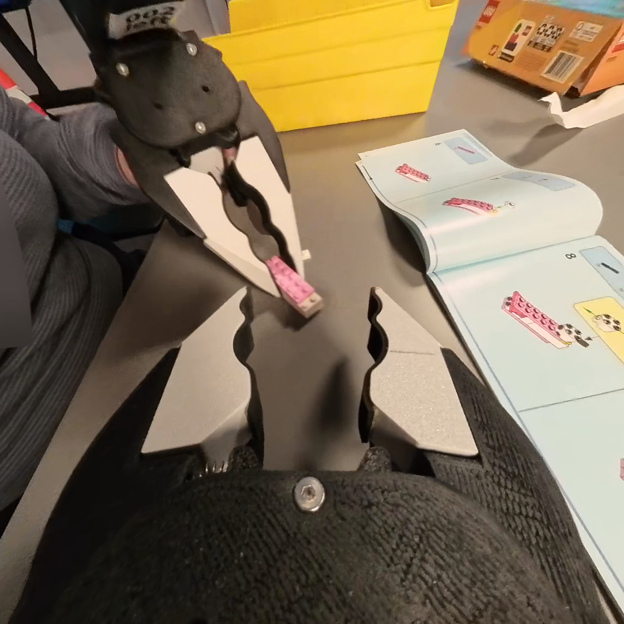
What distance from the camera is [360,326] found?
18.3cm

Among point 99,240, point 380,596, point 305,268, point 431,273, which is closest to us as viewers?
point 380,596

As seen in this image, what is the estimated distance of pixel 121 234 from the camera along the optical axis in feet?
1.390

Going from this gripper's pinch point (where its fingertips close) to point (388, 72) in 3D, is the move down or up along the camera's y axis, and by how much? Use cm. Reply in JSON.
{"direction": "up", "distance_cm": 25.8}

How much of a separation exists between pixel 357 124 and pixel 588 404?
36.9 cm

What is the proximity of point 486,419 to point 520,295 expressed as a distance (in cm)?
14.8

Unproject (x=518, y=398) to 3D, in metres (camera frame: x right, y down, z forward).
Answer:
(0.113, 0.047, 0.143)

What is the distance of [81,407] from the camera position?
0.178 m

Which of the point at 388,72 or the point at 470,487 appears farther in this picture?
the point at 388,72

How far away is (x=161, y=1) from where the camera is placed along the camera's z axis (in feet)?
0.365

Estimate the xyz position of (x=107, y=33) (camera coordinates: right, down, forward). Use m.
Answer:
(-0.098, -0.133, 0.125)

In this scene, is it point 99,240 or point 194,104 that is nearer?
point 194,104

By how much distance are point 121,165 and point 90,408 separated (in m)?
0.200

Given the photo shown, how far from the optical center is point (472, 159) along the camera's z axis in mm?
266

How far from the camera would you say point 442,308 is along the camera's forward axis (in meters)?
0.182

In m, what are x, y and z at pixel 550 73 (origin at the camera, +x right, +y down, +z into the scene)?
(0.269, -0.268, 0.295)

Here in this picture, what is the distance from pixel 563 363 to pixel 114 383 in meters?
0.286

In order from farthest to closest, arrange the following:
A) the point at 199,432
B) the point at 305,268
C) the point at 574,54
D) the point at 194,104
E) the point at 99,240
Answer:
the point at 99,240 > the point at 574,54 > the point at 305,268 > the point at 194,104 > the point at 199,432

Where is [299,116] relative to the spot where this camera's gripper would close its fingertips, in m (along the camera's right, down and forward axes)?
(-0.015, -0.239, 0.186)

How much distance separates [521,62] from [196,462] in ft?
1.682

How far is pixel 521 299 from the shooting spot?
0.174 m

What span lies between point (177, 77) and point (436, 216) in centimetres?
18.6

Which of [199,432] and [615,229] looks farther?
[615,229]

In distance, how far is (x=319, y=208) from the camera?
25.9 cm

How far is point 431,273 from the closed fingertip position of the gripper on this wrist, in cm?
9.8

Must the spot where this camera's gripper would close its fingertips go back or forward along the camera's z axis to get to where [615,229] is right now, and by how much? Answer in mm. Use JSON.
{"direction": "forward", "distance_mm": 41}

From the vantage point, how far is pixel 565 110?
0.291 meters
